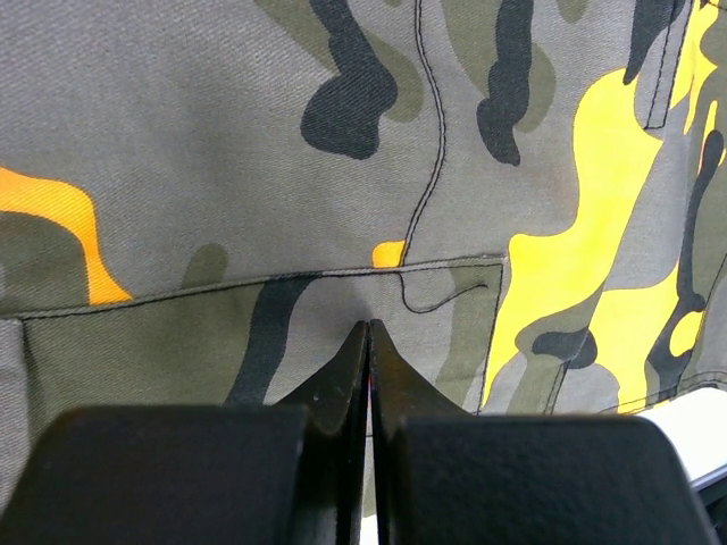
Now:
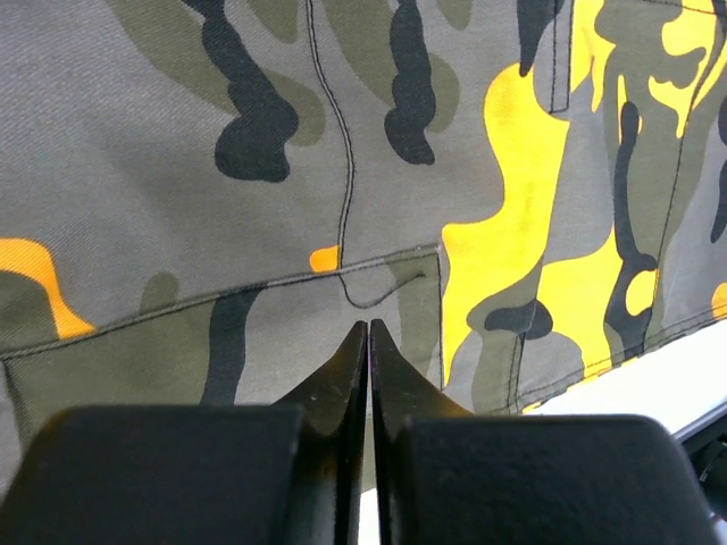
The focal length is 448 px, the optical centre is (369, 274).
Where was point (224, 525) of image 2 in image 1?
on the gripper
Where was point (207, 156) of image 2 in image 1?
[294, 115]
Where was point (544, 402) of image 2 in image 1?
hidden
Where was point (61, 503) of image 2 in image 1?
on the gripper
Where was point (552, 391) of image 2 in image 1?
hidden
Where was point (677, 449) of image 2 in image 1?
on the gripper
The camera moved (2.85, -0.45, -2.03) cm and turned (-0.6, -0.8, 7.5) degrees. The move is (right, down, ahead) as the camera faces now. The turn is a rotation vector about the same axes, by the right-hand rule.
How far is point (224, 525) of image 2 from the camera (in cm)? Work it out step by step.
In image 1: it moves with the camera, so can't triangulate
Estimated depth ≈ 2.9 cm
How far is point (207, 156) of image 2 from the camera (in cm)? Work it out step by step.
In image 1: (294, 115)
Lens distortion: small
Corrected for the turn = (294, 115) rotated by (0.6, 0.8, -7.5) degrees = (280, 121)
Shift in x = 280 - 207 = 73 px
Pixels from centre = 280 - 369 = -89 px
Depth = (focal length × move right - pixels from centre × move ahead) / shift = (448 × 2.85 - (-89) × (-2.03)) / 73 = (1276.8 - 180.67) / 73 = 1096.13 / 73 = 15.0 cm
